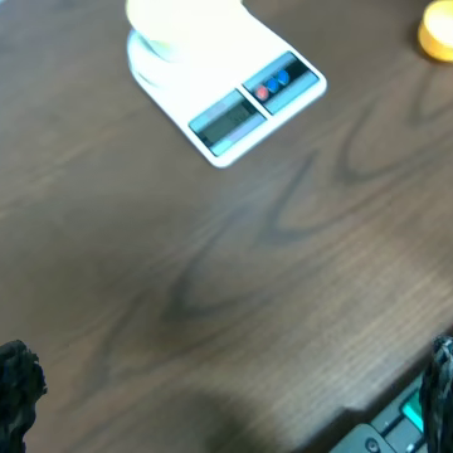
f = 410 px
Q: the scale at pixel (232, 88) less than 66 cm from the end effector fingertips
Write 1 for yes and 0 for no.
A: 1
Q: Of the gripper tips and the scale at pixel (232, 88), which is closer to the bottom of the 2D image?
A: the gripper tips
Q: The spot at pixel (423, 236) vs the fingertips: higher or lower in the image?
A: higher
